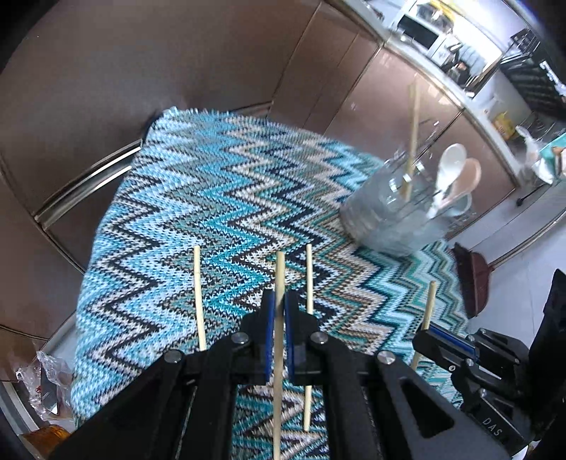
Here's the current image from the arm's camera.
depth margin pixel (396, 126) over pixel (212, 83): 50.2 cm
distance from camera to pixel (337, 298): 22.0 cm
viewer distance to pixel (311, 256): 23.1 cm
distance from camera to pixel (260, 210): 23.8 cm
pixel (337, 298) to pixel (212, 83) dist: 38.2 cm
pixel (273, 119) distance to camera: 55.9 cm
